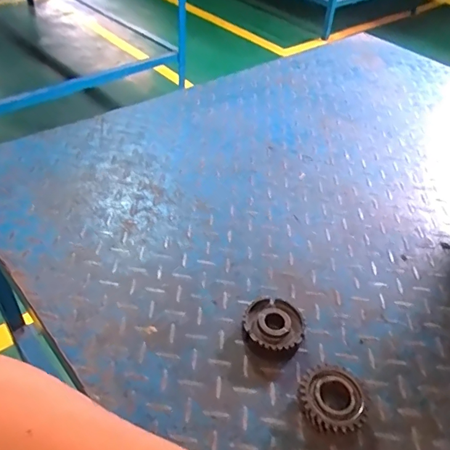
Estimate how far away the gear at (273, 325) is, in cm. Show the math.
Edges: (269, 297), (270, 359)
Actual size: about 7.1 cm
Apparent size = sqrt((270 - 269)^2 + (359 - 297)^2) = 62 px
Focal length: about 450 px
Distance = focal length * actual size / apparent size = 450 * 7.1 / 62 = 51.5 cm
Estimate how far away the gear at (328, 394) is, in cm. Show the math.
Edges: (298, 398), (367, 398)
Actual size: about 6.8 cm
Apparent size = 367 - 298 = 69 px
Distance = focal length * actual size / apparent size = 450 * 6.8 / 69 = 44.3 cm
